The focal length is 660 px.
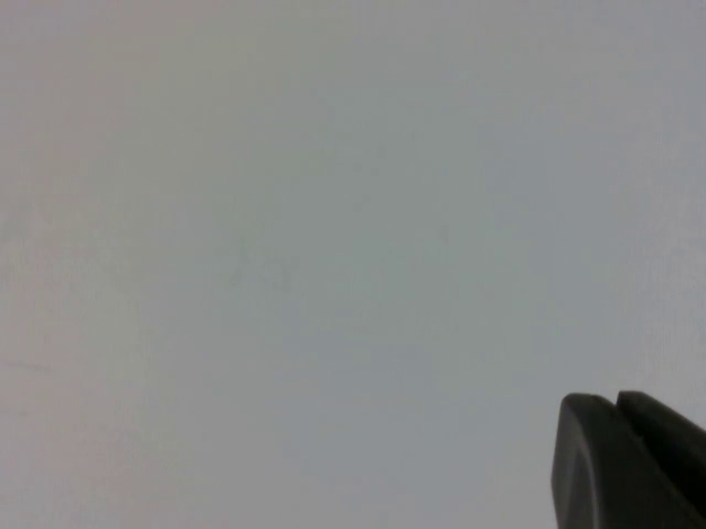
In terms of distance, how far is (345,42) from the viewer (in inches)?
15.25

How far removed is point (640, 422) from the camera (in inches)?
3.87

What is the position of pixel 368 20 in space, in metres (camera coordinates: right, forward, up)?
(0.012, 0.385, 0.146)

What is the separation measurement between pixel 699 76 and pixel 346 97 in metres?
0.200

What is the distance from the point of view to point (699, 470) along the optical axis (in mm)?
85

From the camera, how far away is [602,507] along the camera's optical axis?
0.252 ft

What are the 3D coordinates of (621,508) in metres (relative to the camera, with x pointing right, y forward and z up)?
(0.031, 0.076, -0.027)

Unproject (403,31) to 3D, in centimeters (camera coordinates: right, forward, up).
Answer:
(3.1, 38.5, 14.0)

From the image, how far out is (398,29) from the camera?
38.5 centimetres

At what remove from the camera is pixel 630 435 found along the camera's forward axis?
0.306 ft

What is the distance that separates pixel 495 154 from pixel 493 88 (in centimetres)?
3.8

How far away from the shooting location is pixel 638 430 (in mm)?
97

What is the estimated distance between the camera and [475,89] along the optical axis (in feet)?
1.263

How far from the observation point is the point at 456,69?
0.385 metres
